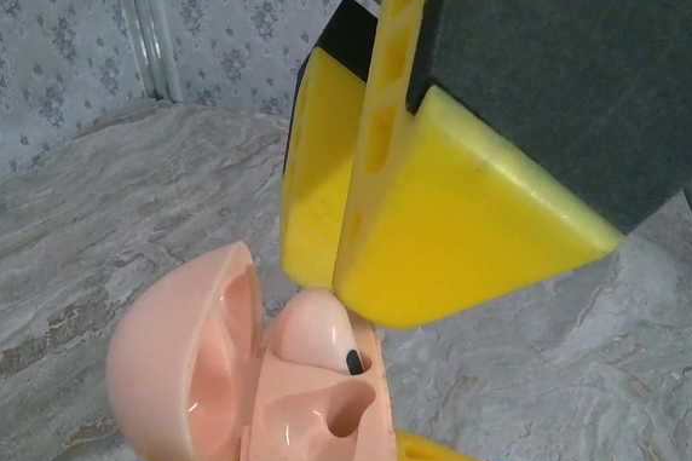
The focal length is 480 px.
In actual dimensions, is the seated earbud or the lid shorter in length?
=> the seated earbud
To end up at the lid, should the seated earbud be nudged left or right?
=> left
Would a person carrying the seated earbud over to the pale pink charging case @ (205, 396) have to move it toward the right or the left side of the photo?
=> left
